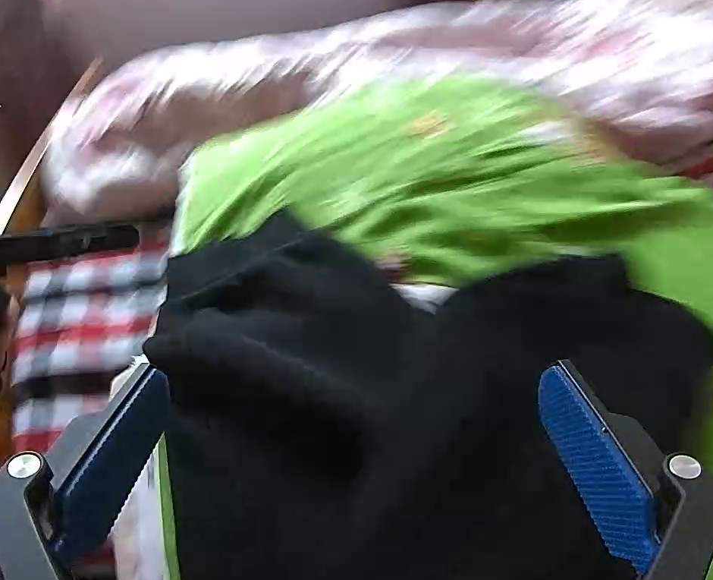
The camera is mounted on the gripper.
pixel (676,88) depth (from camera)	0.76 m
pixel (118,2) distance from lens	1.49 m
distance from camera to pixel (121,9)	1.51 m
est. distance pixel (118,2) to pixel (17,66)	0.50 m
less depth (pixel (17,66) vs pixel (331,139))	Pixel (331,139)
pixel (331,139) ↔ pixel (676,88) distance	0.80 m
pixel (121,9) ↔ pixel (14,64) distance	0.51 m
